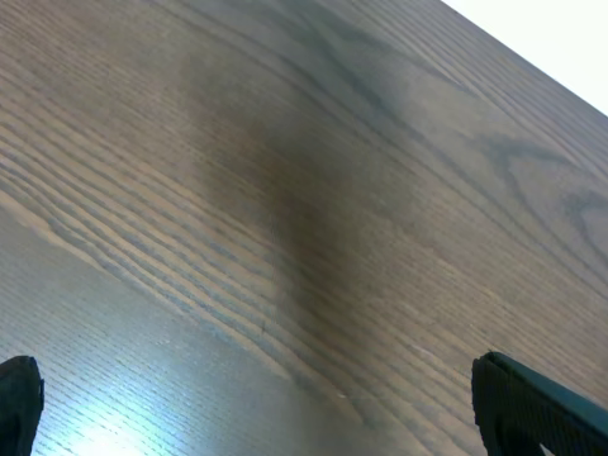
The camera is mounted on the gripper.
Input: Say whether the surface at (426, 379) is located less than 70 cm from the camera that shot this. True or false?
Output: True
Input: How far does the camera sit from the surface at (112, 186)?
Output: 28.4 cm
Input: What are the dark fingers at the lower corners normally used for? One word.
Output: Gripping
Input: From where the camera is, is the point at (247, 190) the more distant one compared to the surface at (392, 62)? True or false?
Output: False
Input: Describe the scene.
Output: A brown wooden surface with visible grain fills most of the view, with a soft shadow across the middle and a bright glare at the lower left. A plain white area shows in the upper right corner. Dark gripper tips poke in at the two lower corners, and nothing is resting on the wood.
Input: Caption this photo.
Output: A bare brown wooden surface seen between the dark tips of a gripper.
